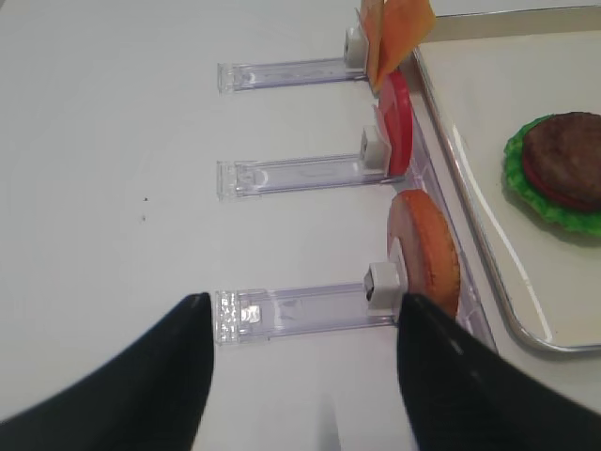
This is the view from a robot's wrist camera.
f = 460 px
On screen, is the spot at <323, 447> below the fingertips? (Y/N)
Y

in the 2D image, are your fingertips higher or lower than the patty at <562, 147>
lower

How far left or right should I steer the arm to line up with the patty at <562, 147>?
right by 20.2 centimetres

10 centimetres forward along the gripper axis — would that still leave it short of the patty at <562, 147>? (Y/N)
Y

